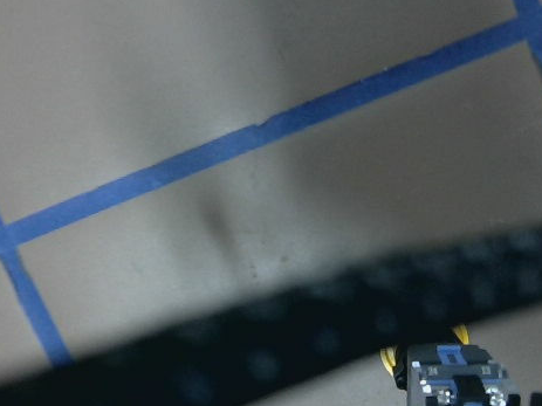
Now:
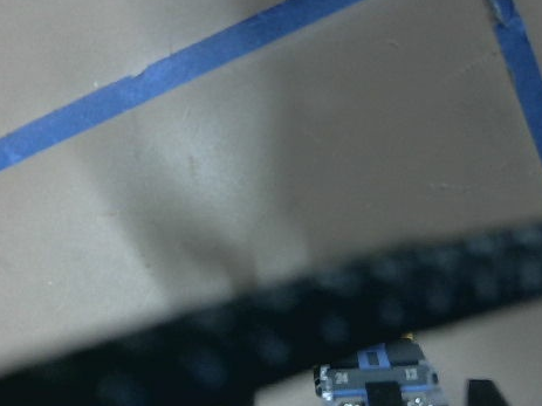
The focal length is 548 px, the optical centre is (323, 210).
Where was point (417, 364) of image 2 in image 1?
[487, 363]
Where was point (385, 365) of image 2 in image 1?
[463, 363]
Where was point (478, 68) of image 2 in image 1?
[533, 129]
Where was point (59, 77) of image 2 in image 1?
[199, 123]
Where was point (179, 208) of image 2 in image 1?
[284, 230]
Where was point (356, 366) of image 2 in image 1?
[440, 363]
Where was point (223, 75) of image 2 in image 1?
[329, 126]
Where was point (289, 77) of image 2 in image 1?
[382, 130]
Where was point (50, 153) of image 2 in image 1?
[186, 182]
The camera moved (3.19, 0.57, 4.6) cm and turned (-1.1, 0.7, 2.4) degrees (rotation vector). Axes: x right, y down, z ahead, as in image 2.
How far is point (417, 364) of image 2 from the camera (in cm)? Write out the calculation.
Match in image 1: (487, 363)
Lens distortion: small
With the camera's turn undone = (487, 363) rotated by (1.1, -0.7, -2.4) degrees = (485, 344)
Disparity in x = 485 - 417 = 68 px
Pixels from centre = 485 - 323 = 162 px
Depth = (focal length · move right - pixels from centre · move ahead) / disparity = (548 · 3.19 - 162 · 4.6) / 68 = (1748.12 - 745.2) / 68 = 1002.92 / 68 = 14.7 cm
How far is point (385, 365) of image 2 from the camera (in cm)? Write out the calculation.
Match in image 1: (463, 363)
Lens distortion: small
With the camera's turn undone = (463, 363) rotated by (1.1, -0.7, -2.4) degrees = (461, 345)
Disparity in x = 461 - 385 = 76 px
Pixels from centre = 461 - 323 = 138 px
Depth = (focal length · move right - pixels from centre · move ahead) / disparity = (548 · 3.19 - 138 · 4.6) / 76 = (1748.12 - 634.8) / 76 = 1113.32 / 76 = 14.6 cm
